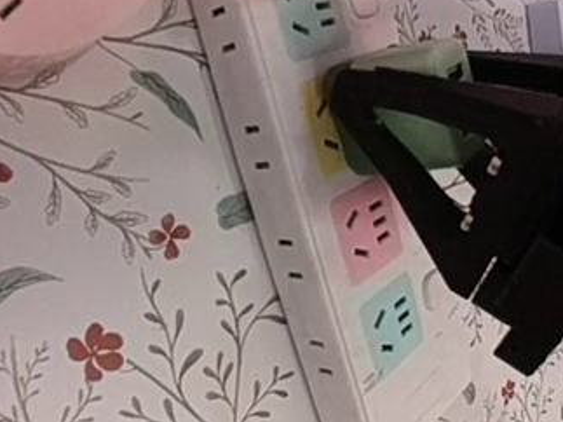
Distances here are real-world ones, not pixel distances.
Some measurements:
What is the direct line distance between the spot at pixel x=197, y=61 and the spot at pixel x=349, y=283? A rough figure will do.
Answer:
97 mm
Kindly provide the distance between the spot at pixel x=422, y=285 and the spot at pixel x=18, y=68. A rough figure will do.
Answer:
176 mm
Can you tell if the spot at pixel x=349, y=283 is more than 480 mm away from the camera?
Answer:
no
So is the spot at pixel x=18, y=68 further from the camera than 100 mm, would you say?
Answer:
yes
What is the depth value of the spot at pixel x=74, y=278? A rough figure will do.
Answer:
177 mm
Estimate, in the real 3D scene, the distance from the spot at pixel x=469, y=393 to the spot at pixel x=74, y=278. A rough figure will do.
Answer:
248 mm
